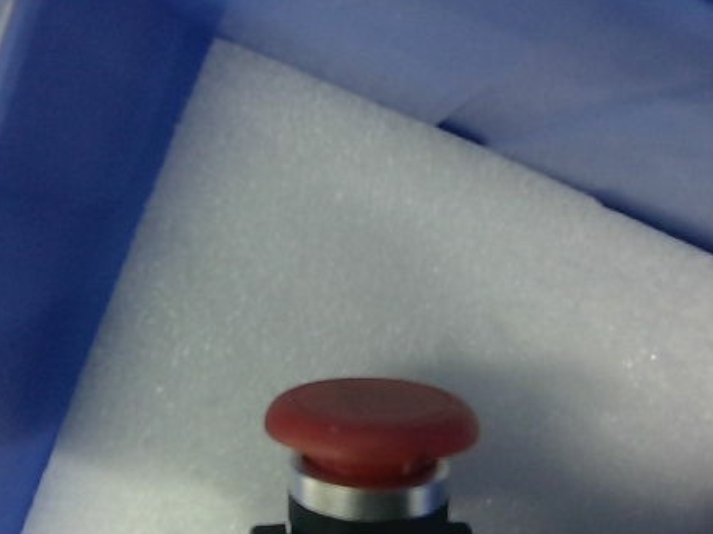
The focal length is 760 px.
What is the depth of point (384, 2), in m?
0.085
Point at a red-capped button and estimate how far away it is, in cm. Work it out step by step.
Position in the image: (363, 429)
Endpoints: (269, 433), (477, 433)
Apparent size = 477 - 269 = 208 px
True size: about 3.9 cm
Depth = focal length * true size / apparent size = 760 * 3.9 / 208 = 14.2 cm
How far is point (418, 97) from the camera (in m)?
0.134
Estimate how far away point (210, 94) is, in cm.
16.3
